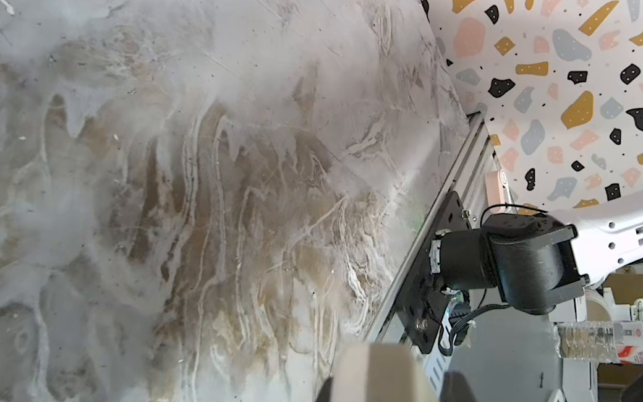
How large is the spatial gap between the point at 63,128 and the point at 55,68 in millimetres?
30

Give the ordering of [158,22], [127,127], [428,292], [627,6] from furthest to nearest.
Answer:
[627,6] > [428,292] > [158,22] > [127,127]

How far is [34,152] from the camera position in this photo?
0.221 m

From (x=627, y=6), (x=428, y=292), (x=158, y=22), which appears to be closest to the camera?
(x=158, y=22)

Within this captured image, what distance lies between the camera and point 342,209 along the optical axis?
376mm

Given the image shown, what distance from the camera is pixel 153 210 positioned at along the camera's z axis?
0.847 feet

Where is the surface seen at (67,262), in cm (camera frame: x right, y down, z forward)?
(-11.9, 2.6, 22.6)

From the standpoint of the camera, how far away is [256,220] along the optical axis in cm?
30.8

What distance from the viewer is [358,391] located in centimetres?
7.5

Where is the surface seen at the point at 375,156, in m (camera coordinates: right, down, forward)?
(0.058, -0.043, 0.427)

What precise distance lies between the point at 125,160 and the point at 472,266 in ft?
1.095

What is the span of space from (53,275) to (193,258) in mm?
70

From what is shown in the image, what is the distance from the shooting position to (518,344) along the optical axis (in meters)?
0.639

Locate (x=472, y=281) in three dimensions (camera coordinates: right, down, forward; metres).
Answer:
(0.165, 0.082, 0.436)

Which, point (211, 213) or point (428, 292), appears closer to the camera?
point (211, 213)

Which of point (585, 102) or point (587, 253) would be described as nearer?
point (587, 253)

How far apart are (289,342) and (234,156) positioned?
5.09 inches

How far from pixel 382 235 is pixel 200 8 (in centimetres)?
24.4

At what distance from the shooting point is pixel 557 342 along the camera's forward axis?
786mm

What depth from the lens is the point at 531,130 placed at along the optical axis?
657mm

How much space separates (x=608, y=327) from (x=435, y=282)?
1.725 ft

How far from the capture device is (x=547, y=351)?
737 mm

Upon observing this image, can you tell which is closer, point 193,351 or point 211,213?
point 193,351
